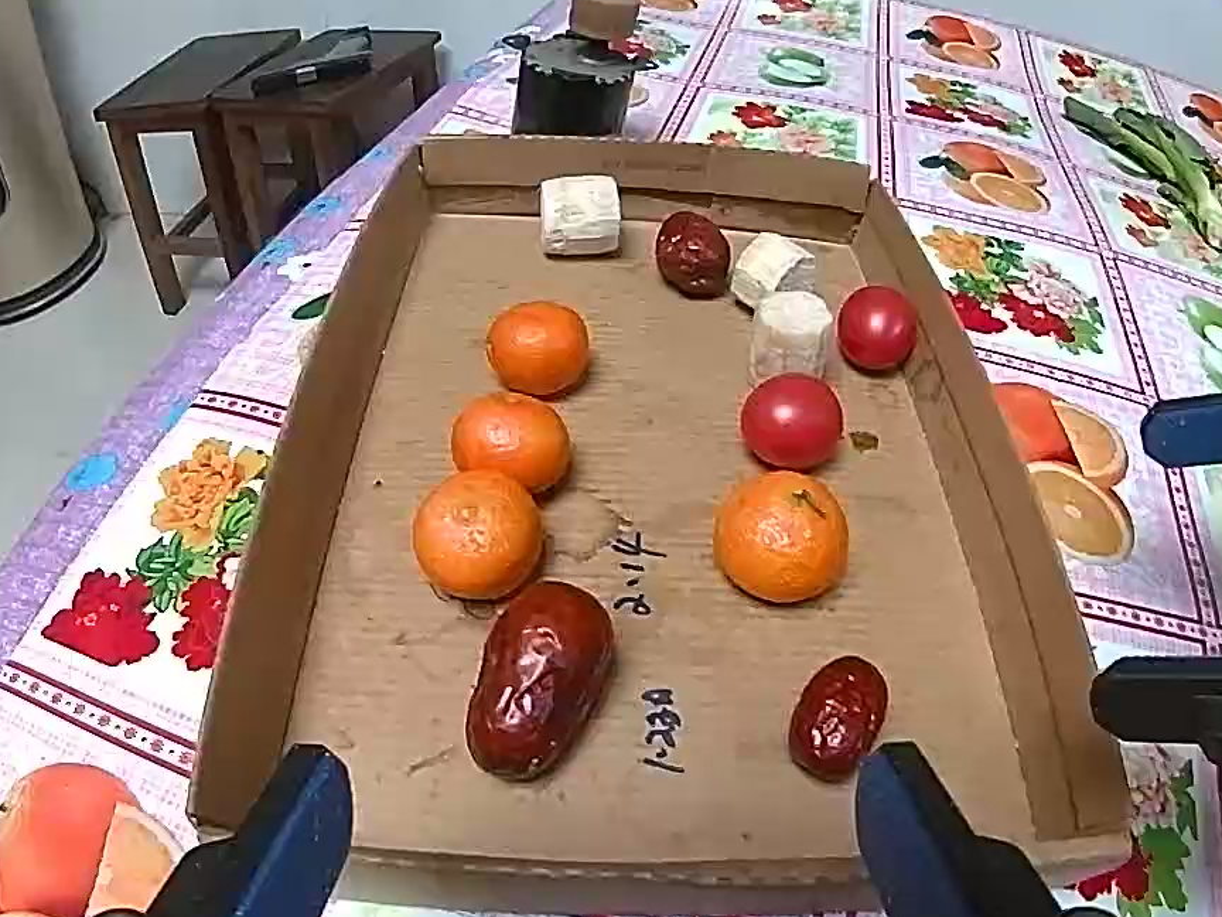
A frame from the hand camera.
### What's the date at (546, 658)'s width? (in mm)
approx. 29 millimetres

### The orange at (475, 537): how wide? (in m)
approx. 0.034 metres

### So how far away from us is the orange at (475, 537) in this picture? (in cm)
approx. 21.7 centimetres

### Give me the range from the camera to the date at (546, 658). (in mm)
approx. 195 millimetres

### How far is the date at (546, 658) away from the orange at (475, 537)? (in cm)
approx. 4.0 centimetres

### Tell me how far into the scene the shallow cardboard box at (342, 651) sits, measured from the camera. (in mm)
approx. 223 millimetres

